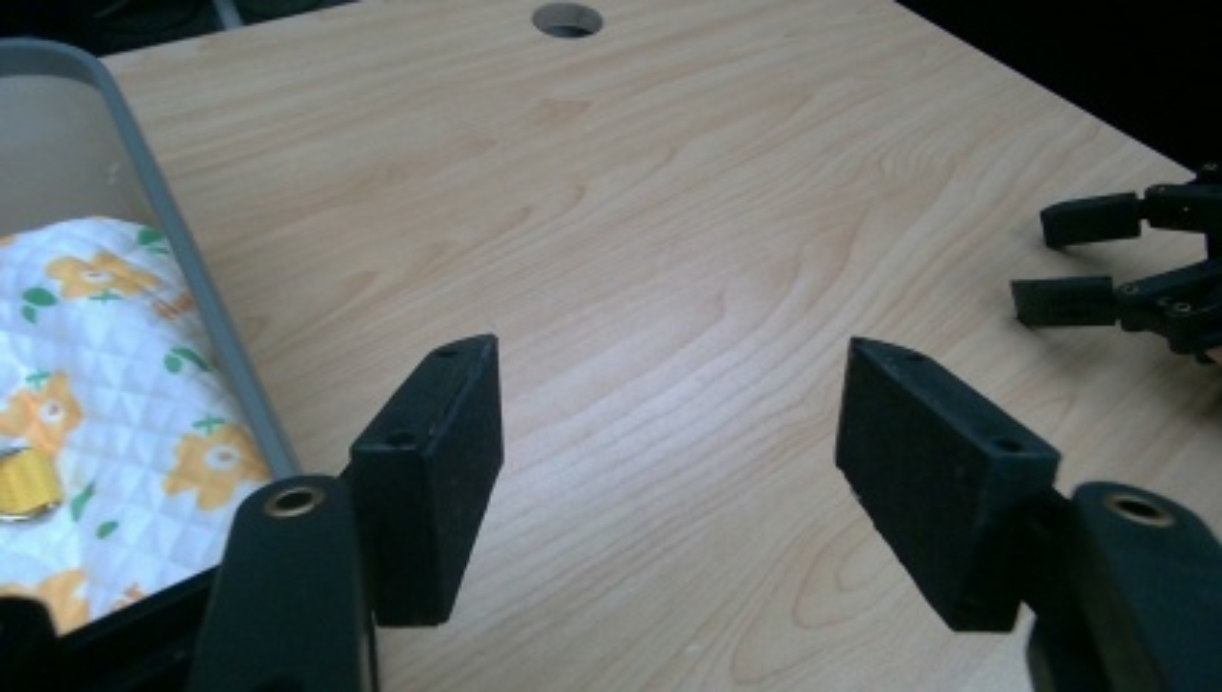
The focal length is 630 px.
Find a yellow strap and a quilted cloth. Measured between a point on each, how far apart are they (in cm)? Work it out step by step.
Yellow strap: pixel (33, 494), depth ~ 19.3 cm
Quilted cloth: pixel (116, 399), depth ~ 20.1 cm
Gap in the image plane ~ 3.5 cm
Depth gap = 20.1 - 19.3 = 0.8 cm
Straight-line distance = sqrt(gap in the image plane**2 + depth gap**2) = sqrt(3.5**2 + 0.8**2) = 3.6 cm
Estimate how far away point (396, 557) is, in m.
0.073
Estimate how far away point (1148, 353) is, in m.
0.302
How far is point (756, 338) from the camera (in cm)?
28.4
